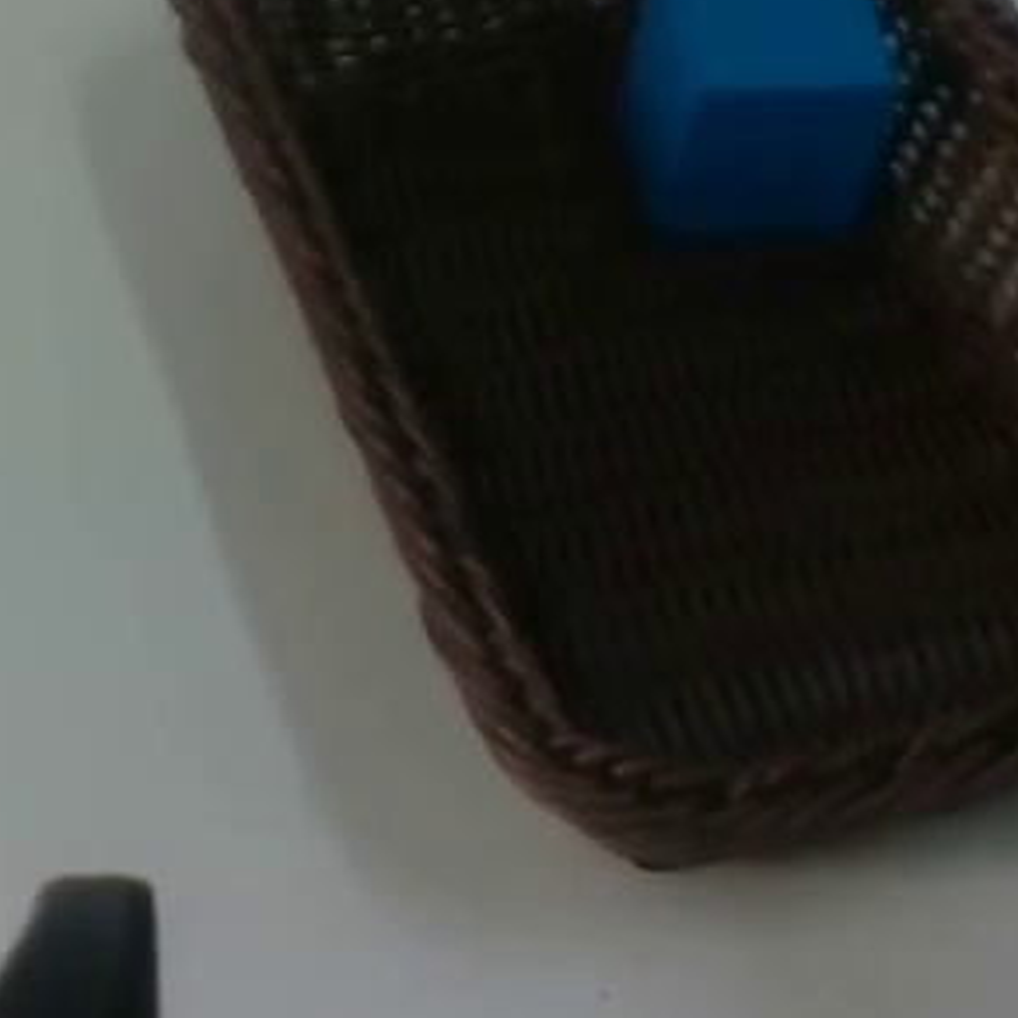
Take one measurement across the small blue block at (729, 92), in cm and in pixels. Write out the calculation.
Physical size ≈ 6.7 cm
Endpoints: (624, 92), (893, 92)
Size in the image = 893 - 624 = 269 px
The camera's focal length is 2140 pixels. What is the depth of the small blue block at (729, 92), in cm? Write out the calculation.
Distance from the camera = focal length * physical size / size in the image = 2140 * 6.7 / 269 = 53.3 cm
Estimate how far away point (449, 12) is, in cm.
57.5
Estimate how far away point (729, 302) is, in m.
0.529
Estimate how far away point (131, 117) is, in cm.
59.4
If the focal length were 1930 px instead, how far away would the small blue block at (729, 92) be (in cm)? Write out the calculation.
Distance from the camera = focal length * physical size / size in the image = 1930 * 6.7 / 269 = 48.1 cm
